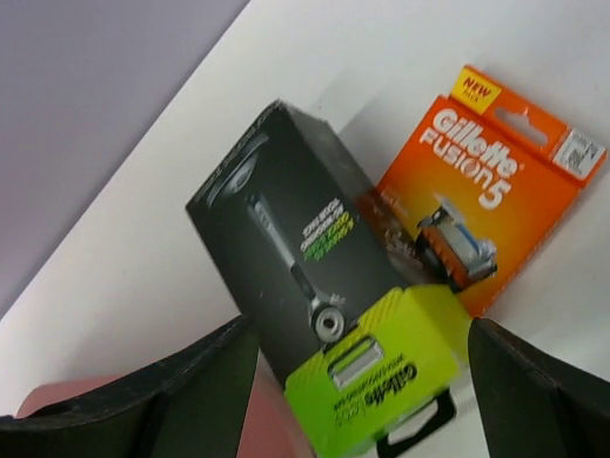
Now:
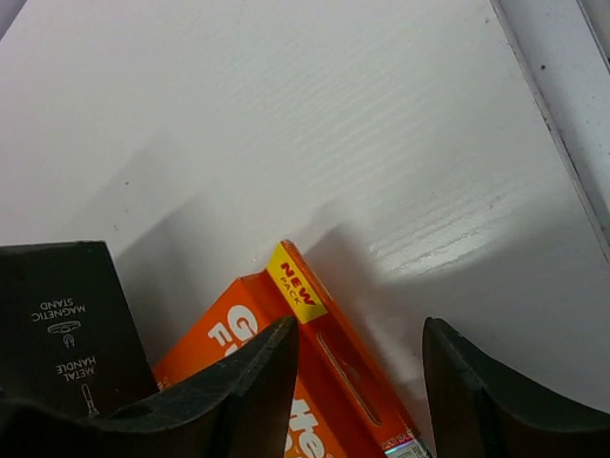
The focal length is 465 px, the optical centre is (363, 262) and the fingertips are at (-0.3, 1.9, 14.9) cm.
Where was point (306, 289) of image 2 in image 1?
[484, 86]
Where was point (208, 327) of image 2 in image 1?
[419, 135]
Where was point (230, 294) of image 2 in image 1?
[435, 107]
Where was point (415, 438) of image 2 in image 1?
[574, 128]
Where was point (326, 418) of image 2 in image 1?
[515, 145]
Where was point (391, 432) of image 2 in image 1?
[555, 140]
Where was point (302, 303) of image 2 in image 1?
[481, 98]
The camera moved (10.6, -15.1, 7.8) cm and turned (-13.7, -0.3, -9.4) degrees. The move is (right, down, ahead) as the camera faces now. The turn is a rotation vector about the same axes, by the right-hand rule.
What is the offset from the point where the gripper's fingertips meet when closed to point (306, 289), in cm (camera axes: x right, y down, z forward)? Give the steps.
Same point in image 1: (484, 86)
Lens distortion: small
Without the rotation = (484, 86) rotated by (13.7, 0.3, 9.4) degrees = (543, -30)
Shift in y = -30 - 289 = -319 px
Pixels from centre = -30 - 262 = -292 px
Depth = (focal length * move down - pixels from centre * move ahead) / shift = (465 * (-15.1) - (-292) * 7.8) / (-319) = (-7021.5 - (-2277.6)) / (-319) = -4743.9 / (-319) = 14.9 cm
Right of the camera = (x - centre x) * depth / focal length = (306 - 363) * 14.9 / 465 = -1.8 cm
Down from the camera = (y - centre y) * depth / focal length = (289 - 262) * 14.9 / 465 = 0.9 cm
From the fingertips = (right, down, depth) - fingertips = (-1.8, 0.9, 14.9) - (-0.3, 1.9, 14.9) = (-1.5, -1.0, 0.0) cm
Is that point where the fingertips would close? maybe
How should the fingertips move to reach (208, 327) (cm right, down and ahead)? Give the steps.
Same point in image 1: (419, 135)
Lens distortion: small
Without the rotation = (419, 135) rotated by (13.7, 0.3, 9.4) degrees = (459, 18)
Shift in y = 18 - 327 = -309 px
Pixels from centre = 18 - 262 = -244 px
Depth = (focal length * move down - pixels from centre * move ahead) / shift = (465 * (-15.1) - (-244) * 7.8) / (-309) = (-7021.5 - (-1903.2)) / (-309) = -5118.3 / (-309) = 16.6 cm
Right of the camera = (x - centre x) * depth / focal length = (208 - 363) * 16.6 / 465 = -5.5 cm
Down from the camera = (y - centre y) * depth / focal length = (327 - 262) * 16.6 / 465 = 2.3 cm
From the fingertips = (right, down, depth) - fingertips = (-5.5, 2.3, 16.6) - (-0.3, 1.9, 14.9) = (-5.2, 0.4, 1.7) cm
Is that point where the fingertips would close? no
